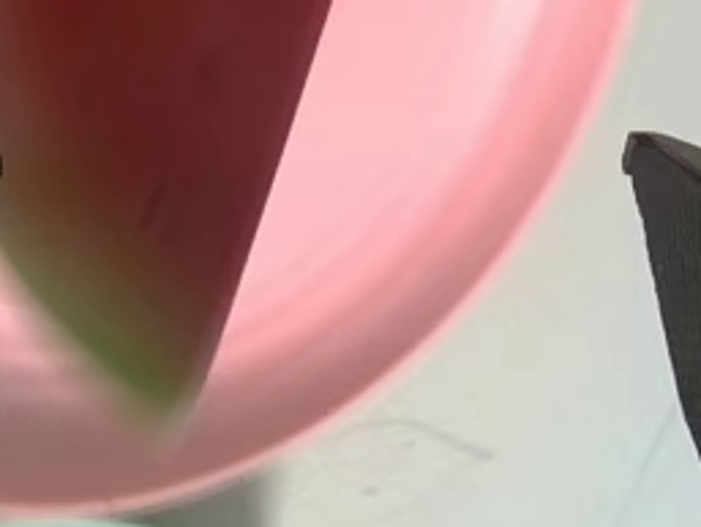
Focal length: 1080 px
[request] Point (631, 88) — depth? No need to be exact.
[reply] 27 cm.
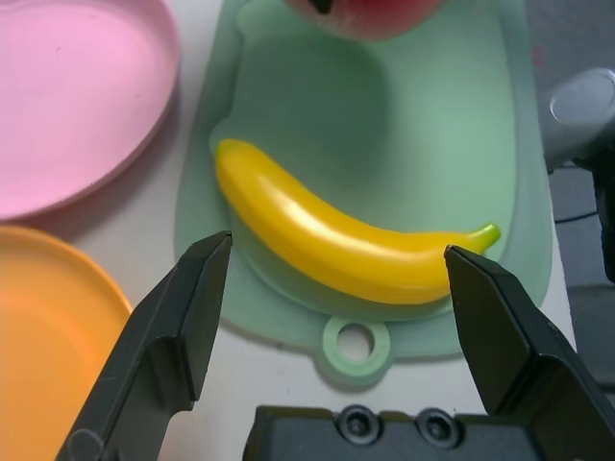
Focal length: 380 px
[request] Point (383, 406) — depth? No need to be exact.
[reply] 19 cm.
